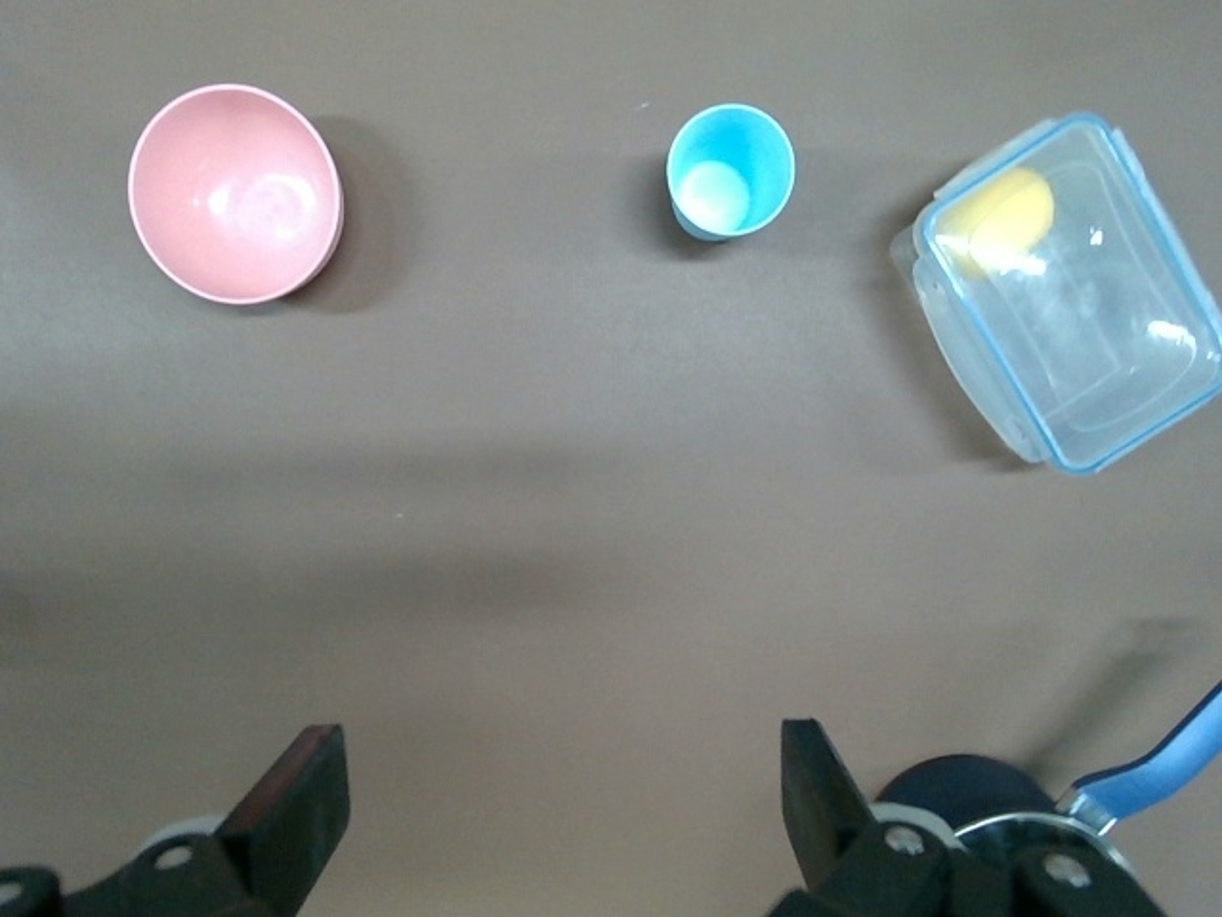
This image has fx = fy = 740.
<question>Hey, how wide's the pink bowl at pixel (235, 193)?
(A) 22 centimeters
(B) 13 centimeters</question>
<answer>(B)</answer>
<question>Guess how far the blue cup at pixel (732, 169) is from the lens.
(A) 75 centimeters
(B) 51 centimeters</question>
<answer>(B)</answer>
